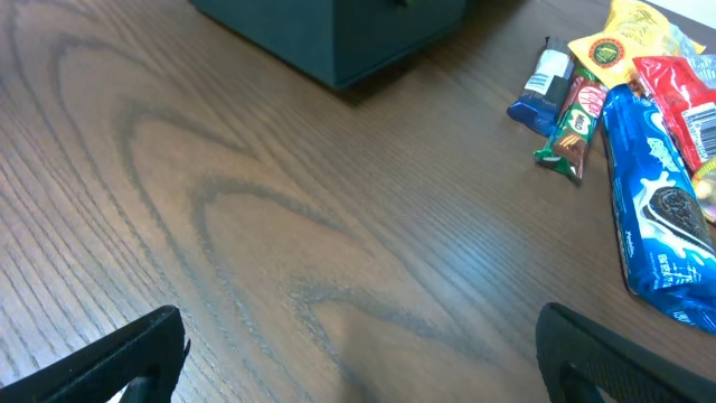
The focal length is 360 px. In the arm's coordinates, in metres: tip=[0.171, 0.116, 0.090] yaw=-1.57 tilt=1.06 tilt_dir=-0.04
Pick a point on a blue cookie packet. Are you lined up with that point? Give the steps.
Blue cookie packet: at (662, 231)
Where the gripper would land if lowered straight down: (336, 393)
Gap right in the image ≈ 0.183 m
Gap up in the image ≈ 0.082 m
Image right, in the arm's axes = (cos(yaw), sin(yaw)) = (cos(-1.57), sin(-1.57)) = (0.001, -1.000)
Image up, in the arm's axes = (-sin(yaw), cos(yaw)) = (1.000, 0.001)
Move = gap right × image right + gap up × image up = 0.183 × (0.001, -1.000) + 0.082 × (1.000, 0.001) = (0.082, -0.183) m
Goal = tip + move = (0.171, 0.116) + (0.082, -0.183) = (0.253, -0.067) m
Length of the move = √(0.082² + (-0.183)²) = 0.201 m
Lined up (within 0.02 m)? 0.201 ≥ 0.02, so no
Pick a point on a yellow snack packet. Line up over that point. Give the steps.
Yellow snack packet: at (638, 35)
Where the gripper would land if lowered straight down: (336, 393)
Gap right in the image ≈ 0.267 m
Gap up in the image ≈ 0.296 m
Image right, in the arm's axes = (cos(yaw), sin(yaw)) = (cos(-1.57), sin(-1.57)) = (0.001, -1.000)
Image up, in the arm's axes = (-sin(yaw), cos(yaw)) = (1.000, 0.001)
Move = gap right × image right + gap up × image up = 0.267 × (0.001, -1.000) + 0.296 × (1.000, 0.001) = (0.296, -0.267) m
Goal = tip + move = (0.171, 0.116) + (0.296, -0.267) = (0.467, -0.151) m
Length of the move = √(0.296² + (-0.267)²) = 0.399 m
Lined up before the move (within 0.02 m)? 0.399 ≥ 0.02, so no
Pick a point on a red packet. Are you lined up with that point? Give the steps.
Red packet: at (685, 99)
Where the gripper would land if lowered straight down: (336, 393)
Gap right in the image ≈ 0.269 m
Gap up in the image ≈ 0.211 m
Image right, in the arm's axes = (cos(yaw), sin(yaw)) = (cos(-1.57), sin(-1.57)) = (0.001, -1.000)
Image up, in the arm's axes = (-sin(yaw), cos(yaw)) = (1.000, 0.001)
Move = gap right × image right + gap up × image up = 0.269 × (0.001, -1.000) + 0.211 × (1.000, 0.001) = (0.211, -0.269) m
Goal = tip + move = (0.171, 0.116) + (0.211, -0.269) = (0.382, -0.153) m
Length of the move = √(0.211² + (-0.269)²) = 0.342 m
Lined up (within 0.02 m)? 0.342 ≥ 0.02, so no
